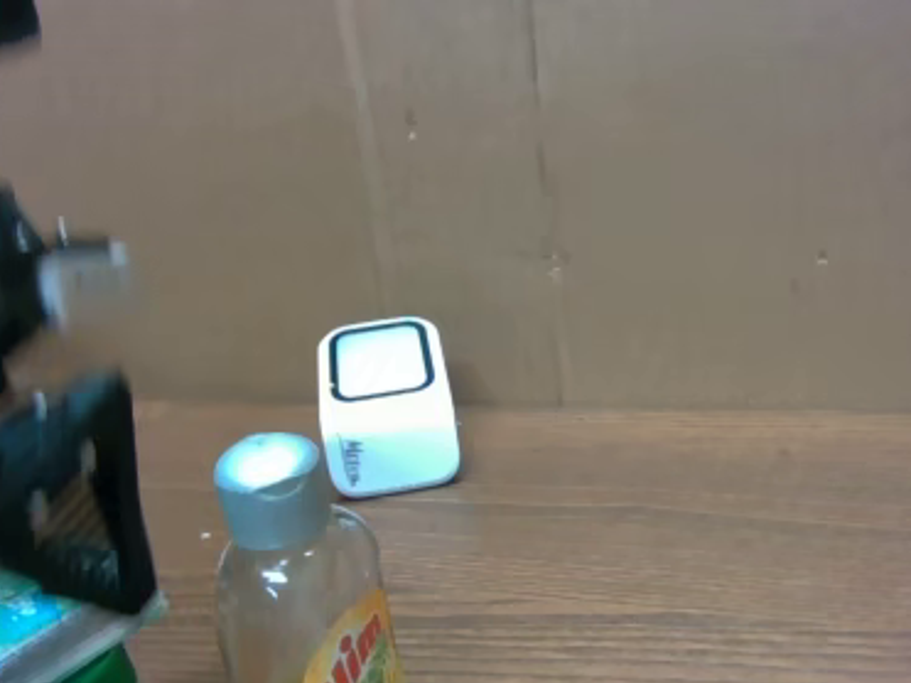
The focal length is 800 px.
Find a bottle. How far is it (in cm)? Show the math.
Position in the image: (308, 647)
Opposite edges: (229, 677), (393, 642)
Apparent size = √((393 - 229)² + (677 - 642)²) = 168 px
Actual size ≈ 5.2 cm
Distance = focal length · actual size / apparent size = 800 · 5.2 / 168 = 24.8 cm
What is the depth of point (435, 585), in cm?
44.6
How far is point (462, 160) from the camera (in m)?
0.599
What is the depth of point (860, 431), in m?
0.561
